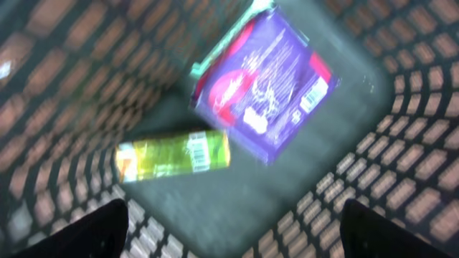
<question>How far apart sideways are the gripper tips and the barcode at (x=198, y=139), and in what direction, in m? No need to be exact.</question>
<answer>0.04 m to the left</answer>
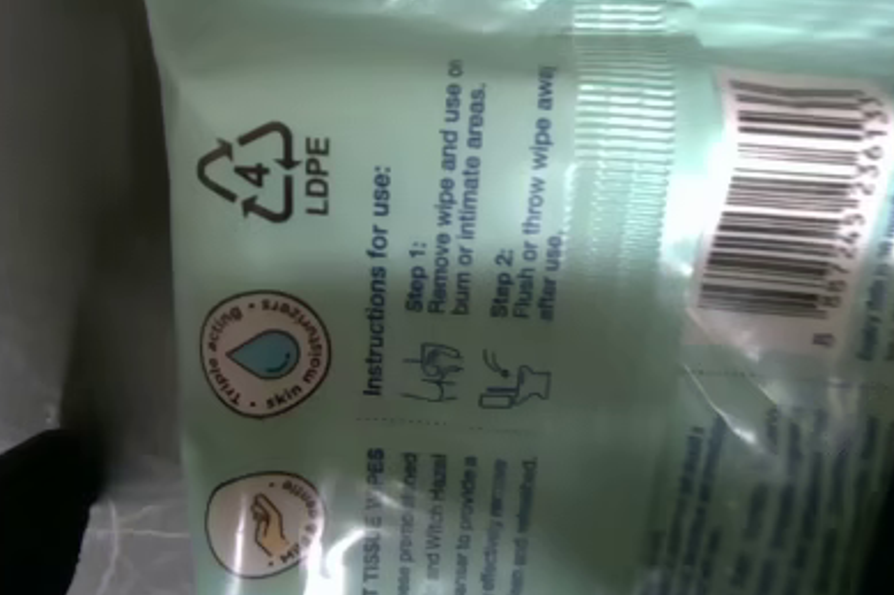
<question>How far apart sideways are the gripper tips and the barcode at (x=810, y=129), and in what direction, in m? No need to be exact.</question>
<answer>0.04 m to the right</answer>
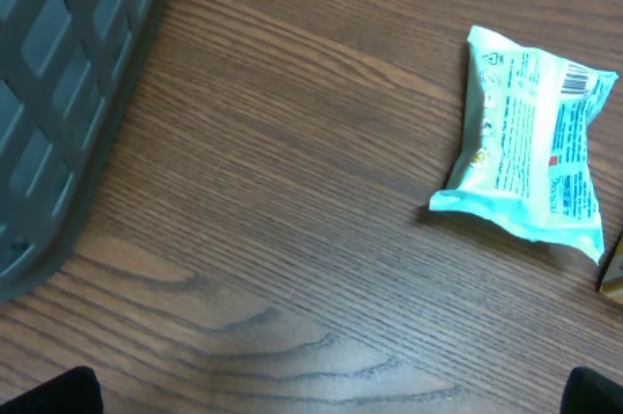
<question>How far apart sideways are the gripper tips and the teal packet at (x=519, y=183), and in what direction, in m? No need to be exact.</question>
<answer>0.09 m to the right</answer>
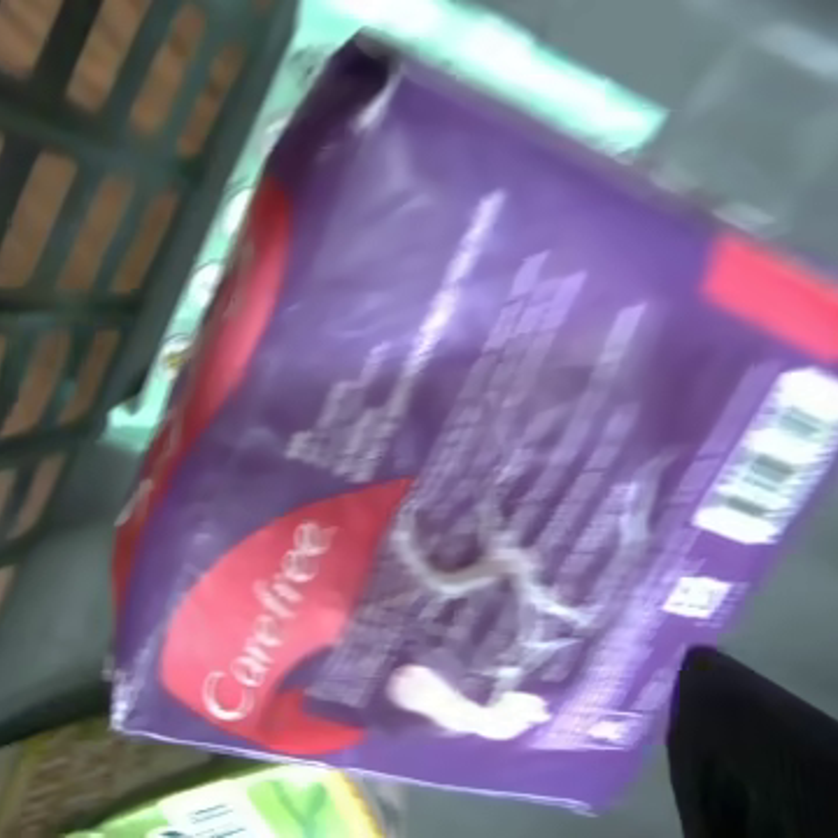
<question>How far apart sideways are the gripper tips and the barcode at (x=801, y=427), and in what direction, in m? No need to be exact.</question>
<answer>0.09 m to the right</answer>
